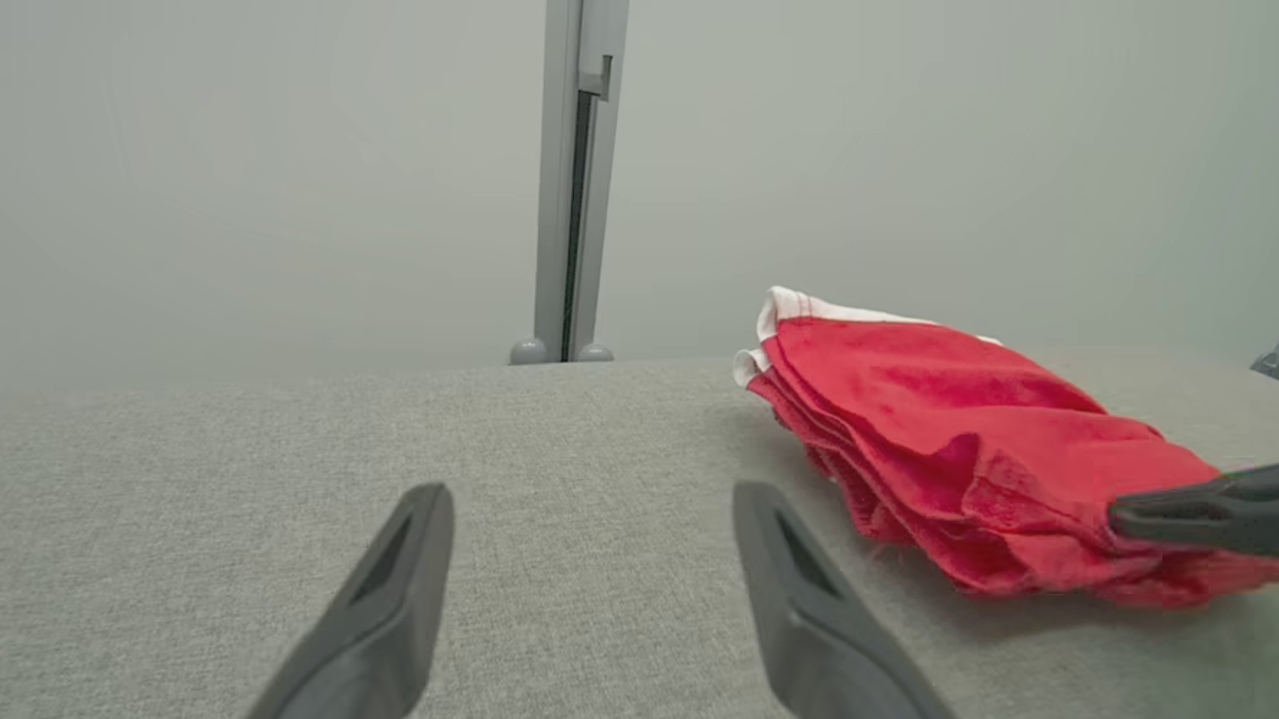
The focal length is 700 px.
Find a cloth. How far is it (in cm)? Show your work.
Position in the image: (977, 459)
Opposite edges: (760, 343), (1215, 596)
Size in the image = sqrt((1215 - 760)^2 + (596 - 343)^2) = 521 px
Real size: about 18.6 cm
Depth = focal length * real size / size in the image = 700 * 18.6 / 521 = 25.0 cm
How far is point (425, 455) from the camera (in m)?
0.301
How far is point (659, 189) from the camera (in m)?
0.667
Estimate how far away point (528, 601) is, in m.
0.228
